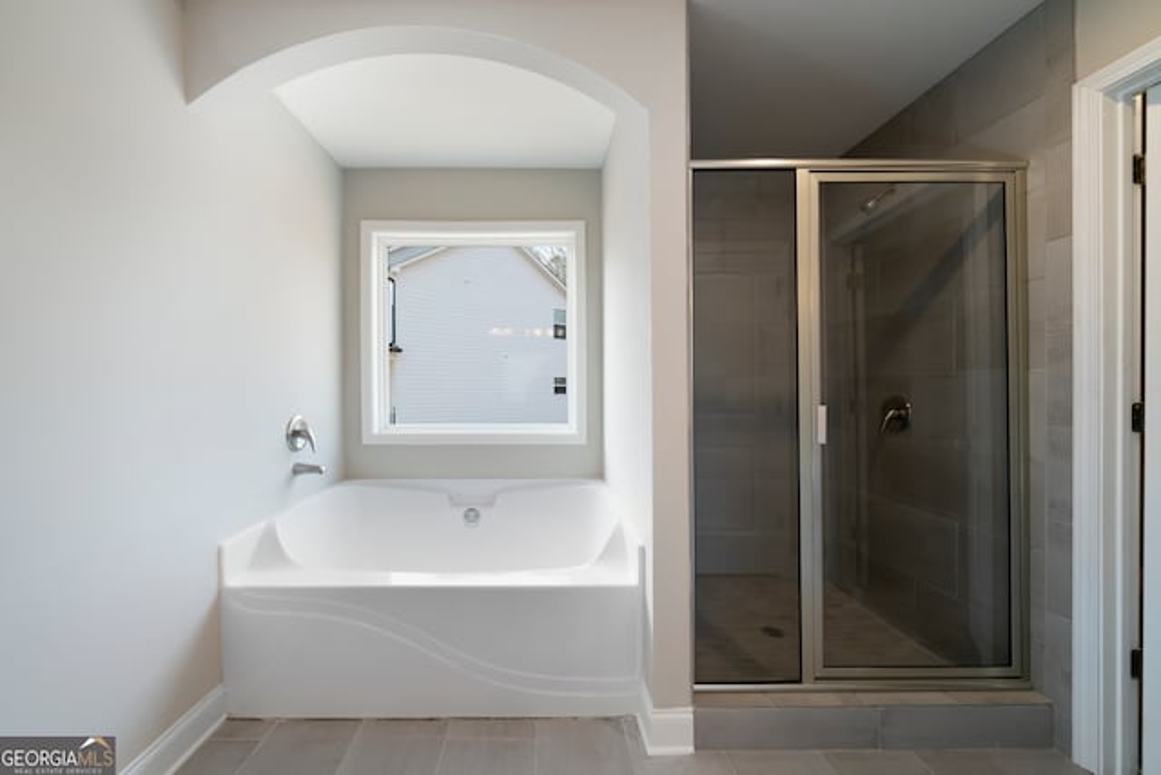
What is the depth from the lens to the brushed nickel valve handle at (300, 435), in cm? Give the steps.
Edges: (297, 414), (297, 452)
Physical size across the line of sight ≈ 17.4 cm
Apparent size = 452 - 414 = 38 px
Focal length ≈ 610 px
Distance = focal length * physical size / apparent size = 610 * 17.4 / 38 = 279.3 cm
